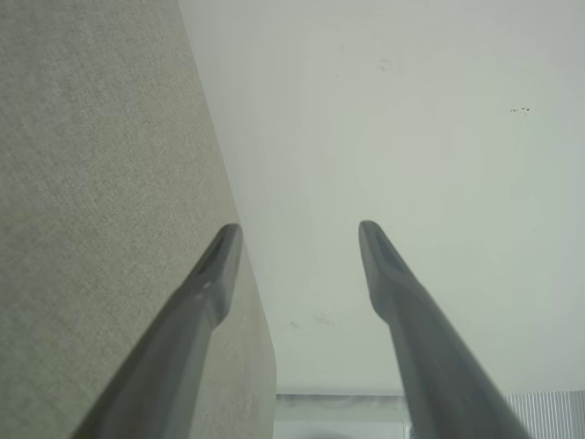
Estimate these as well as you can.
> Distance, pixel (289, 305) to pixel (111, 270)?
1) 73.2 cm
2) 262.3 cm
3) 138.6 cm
1) 73.2 cm
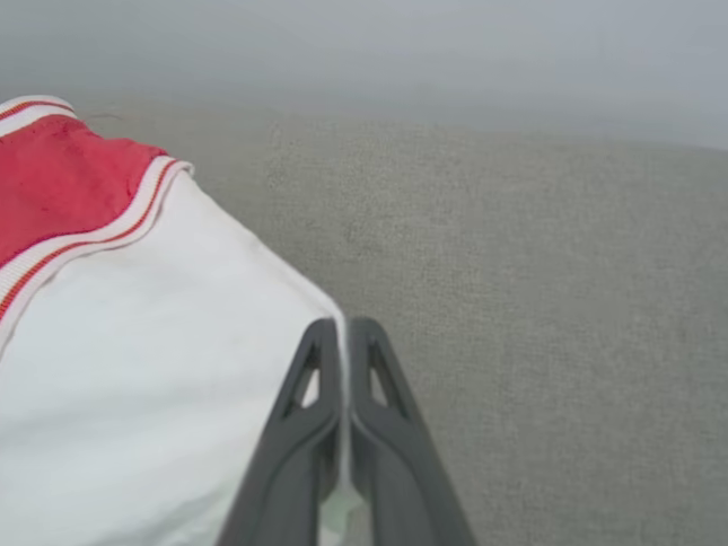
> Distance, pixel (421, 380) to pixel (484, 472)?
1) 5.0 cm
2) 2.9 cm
1) 5.0 cm
